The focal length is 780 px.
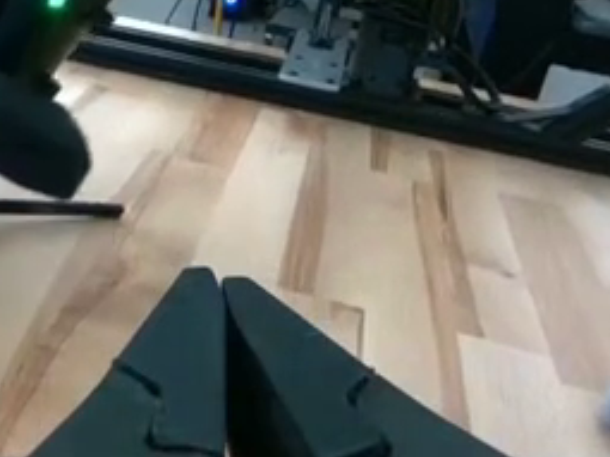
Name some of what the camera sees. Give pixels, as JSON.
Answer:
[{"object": "thin dark brush", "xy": [25, 204]}]

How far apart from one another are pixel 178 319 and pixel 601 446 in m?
0.292

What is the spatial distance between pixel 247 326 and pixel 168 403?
2.0 centimetres

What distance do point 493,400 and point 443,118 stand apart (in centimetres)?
32.2

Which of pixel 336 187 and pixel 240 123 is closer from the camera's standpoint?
pixel 336 187

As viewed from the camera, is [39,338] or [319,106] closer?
[39,338]

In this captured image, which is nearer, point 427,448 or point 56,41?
point 427,448

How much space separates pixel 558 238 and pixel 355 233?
0.137 m

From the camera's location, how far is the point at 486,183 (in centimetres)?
57.2

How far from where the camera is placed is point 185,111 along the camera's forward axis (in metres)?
0.573

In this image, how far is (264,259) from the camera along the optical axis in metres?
0.407

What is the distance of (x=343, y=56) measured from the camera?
0.682 metres

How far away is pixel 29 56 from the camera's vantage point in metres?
0.318

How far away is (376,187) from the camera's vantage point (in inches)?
20.57

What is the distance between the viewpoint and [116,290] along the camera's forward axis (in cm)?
35.0

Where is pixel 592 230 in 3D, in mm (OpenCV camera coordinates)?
(177, 0, 533)

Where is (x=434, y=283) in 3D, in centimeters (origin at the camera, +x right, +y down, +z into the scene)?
(6.4, 2.8, 42.5)

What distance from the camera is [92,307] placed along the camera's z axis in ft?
1.098
